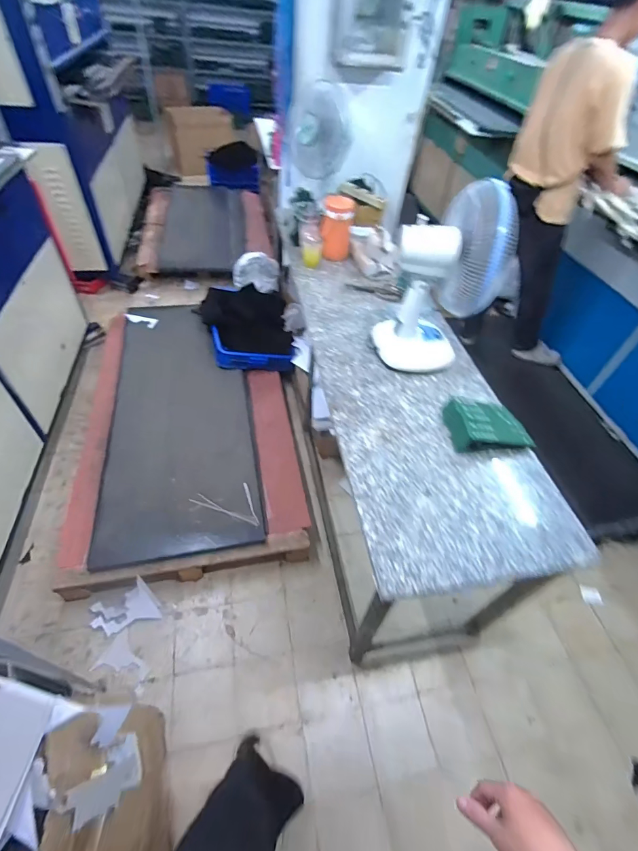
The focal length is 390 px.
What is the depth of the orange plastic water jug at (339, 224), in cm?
169.7
